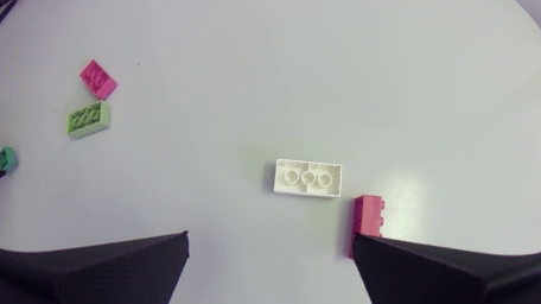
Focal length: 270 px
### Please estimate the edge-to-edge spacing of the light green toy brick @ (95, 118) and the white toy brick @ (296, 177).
~21 centimetres.

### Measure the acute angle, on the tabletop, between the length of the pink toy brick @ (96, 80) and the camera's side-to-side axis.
~39 deg.

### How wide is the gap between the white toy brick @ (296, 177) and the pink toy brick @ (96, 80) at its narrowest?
~24 centimetres.

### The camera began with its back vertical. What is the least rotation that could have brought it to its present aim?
~74 deg.

